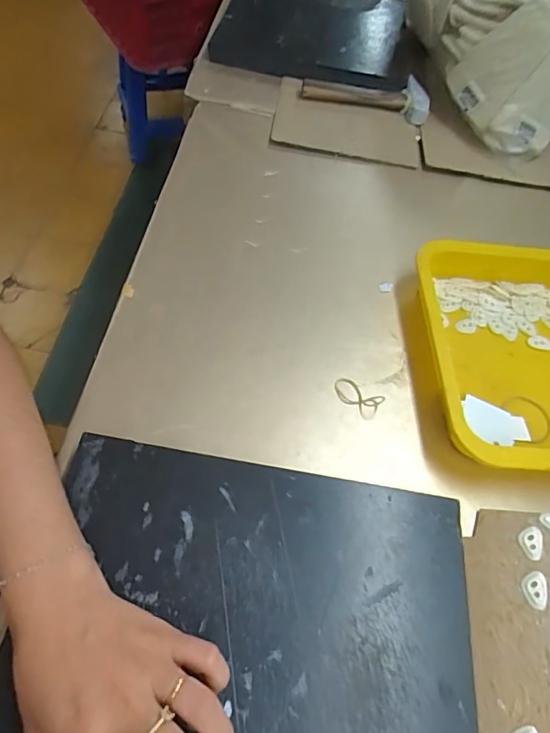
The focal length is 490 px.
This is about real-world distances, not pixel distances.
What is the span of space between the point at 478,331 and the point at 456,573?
25.9 cm

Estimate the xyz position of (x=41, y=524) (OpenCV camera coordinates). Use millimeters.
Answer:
(-144, 97, 297)

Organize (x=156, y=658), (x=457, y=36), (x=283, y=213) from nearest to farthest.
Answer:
1. (x=156, y=658)
2. (x=283, y=213)
3. (x=457, y=36)

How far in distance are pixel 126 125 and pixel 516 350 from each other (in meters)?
1.713

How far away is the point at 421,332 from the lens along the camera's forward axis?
0.516m

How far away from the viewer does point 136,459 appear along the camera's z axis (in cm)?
37.6

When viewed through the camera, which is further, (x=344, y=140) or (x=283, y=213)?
(x=344, y=140)

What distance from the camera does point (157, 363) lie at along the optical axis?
0.456m

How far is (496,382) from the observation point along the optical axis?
0.482 metres

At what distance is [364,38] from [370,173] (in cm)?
27.0

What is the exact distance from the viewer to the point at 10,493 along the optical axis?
0.980 ft

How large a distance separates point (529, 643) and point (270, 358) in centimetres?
30.1

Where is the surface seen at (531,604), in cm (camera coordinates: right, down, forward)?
(18.6, 17.3, 35.9)

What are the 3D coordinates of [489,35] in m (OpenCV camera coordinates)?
(0.274, -0.425, 0.634)

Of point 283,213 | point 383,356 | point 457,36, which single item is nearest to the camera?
point 383,356

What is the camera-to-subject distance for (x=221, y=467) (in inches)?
15.08

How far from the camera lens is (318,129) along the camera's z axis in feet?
2.222

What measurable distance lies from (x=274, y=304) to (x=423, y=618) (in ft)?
1.027

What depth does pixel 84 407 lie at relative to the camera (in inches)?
16.10

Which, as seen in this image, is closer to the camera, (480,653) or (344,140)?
(480,653)

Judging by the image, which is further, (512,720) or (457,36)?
(457,36)

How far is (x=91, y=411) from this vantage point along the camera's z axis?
40.7 centimetres

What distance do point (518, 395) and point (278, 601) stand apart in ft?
0.993
